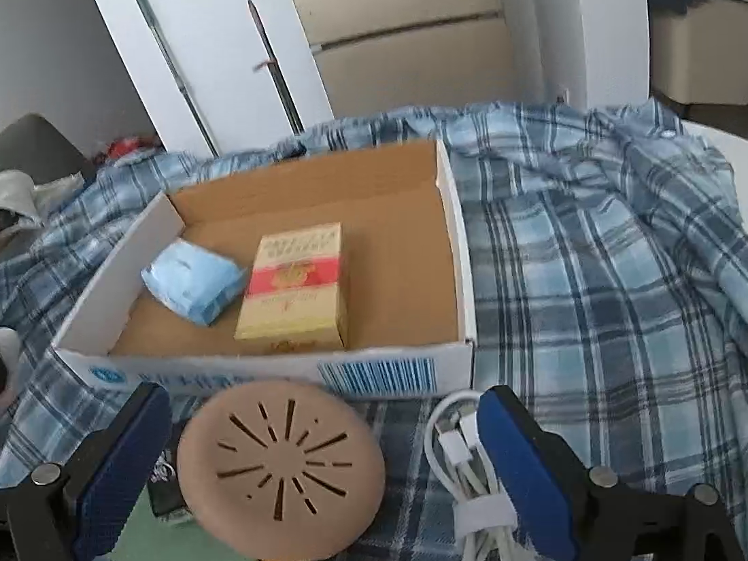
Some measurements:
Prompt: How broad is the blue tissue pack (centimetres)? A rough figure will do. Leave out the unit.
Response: 5

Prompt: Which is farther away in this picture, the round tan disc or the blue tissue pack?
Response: blue tissue pack

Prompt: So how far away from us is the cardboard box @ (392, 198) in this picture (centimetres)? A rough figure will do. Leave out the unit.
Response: 31

